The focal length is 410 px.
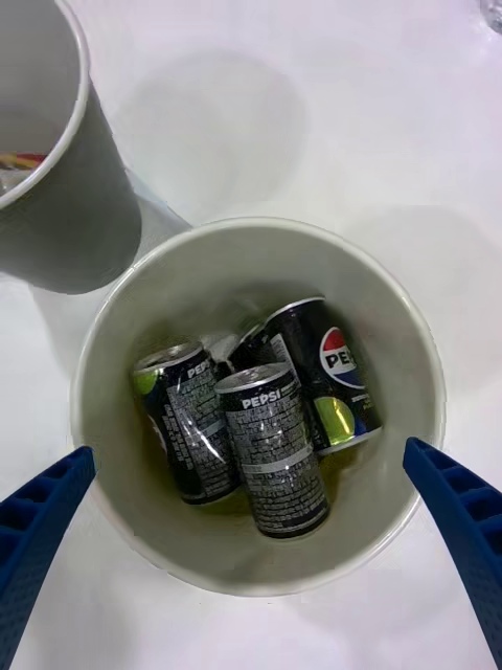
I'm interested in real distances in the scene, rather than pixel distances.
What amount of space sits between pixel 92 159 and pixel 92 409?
184 mm

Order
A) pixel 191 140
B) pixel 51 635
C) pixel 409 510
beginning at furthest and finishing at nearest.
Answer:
pixel 191 140 → pixel 51 635 → pixel 409 510

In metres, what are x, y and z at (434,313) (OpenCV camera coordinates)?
(0.213, -0.028, 0.464)

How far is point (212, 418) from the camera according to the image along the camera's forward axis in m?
0.27

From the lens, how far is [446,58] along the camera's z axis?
0.52 meters

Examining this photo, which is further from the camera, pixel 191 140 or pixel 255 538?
pixel 191 140

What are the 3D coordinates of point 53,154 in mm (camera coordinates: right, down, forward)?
(-121, -115, 255)

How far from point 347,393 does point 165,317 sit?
0.471 feet

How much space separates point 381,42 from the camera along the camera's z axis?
0.53 meters

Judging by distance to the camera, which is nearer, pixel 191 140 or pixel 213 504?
pixel 213 504

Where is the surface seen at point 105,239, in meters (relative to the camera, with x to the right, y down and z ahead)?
(-0.134, -0.094, 0.388)

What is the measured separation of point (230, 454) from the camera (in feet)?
0.90

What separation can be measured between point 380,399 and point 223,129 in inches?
15.52

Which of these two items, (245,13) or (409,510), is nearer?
(409,510)

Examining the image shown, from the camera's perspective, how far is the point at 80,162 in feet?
0.93

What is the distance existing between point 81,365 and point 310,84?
1.572 feet

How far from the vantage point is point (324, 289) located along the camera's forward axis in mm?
299

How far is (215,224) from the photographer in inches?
9.58

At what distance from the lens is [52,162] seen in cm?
25.5

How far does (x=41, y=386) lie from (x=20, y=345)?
0.06 metres

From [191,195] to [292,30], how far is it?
26.5 centimetres

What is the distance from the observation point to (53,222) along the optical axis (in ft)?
1.00

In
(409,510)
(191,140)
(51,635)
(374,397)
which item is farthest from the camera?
(191,140)
